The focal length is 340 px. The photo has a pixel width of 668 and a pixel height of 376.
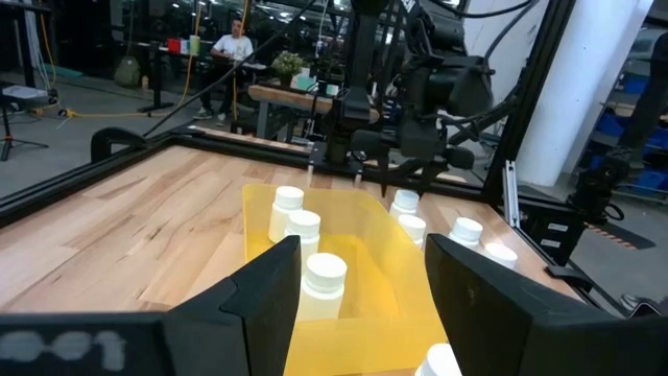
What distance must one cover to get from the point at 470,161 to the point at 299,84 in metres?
1.66

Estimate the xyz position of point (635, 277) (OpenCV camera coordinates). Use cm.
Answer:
(209.7, 60.0, 234.7)

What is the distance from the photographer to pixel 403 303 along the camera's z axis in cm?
37.5

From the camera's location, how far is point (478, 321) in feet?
0.24

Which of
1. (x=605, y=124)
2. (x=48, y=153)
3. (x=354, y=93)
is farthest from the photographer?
(x=605, y=124)

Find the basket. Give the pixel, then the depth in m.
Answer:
[344,226], 0.497 m

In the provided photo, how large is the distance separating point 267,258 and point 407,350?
0.785 feet

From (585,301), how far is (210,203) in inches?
21.87

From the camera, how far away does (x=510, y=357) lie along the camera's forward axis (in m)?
0.06

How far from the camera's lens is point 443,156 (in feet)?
1.70

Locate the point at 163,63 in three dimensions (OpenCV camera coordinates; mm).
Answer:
(-2004, -1488, 3880)

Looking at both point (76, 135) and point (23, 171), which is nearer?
point (23, 171)

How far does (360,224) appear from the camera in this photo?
0.49 metres

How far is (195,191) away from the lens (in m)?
0.54

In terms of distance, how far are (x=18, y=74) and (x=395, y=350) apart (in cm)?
422.4

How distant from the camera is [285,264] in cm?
8.4

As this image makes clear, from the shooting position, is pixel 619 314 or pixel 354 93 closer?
pixel 619 314

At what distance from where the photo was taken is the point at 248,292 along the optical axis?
0.07 metres
